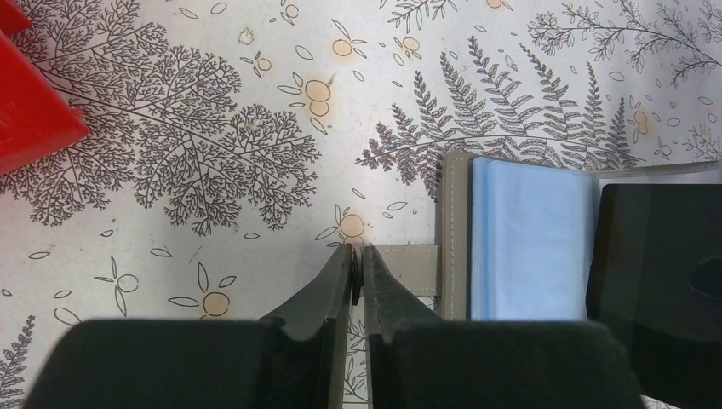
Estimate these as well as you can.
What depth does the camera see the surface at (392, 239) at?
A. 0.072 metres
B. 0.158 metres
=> B.
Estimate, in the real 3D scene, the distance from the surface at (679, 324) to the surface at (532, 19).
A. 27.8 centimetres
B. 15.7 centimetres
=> B.
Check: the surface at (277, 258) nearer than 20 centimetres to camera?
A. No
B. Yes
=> B.
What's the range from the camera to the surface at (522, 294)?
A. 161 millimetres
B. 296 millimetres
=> A.
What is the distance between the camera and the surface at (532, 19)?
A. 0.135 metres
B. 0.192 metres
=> B.
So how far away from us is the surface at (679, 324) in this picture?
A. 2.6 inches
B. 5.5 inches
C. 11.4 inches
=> B.
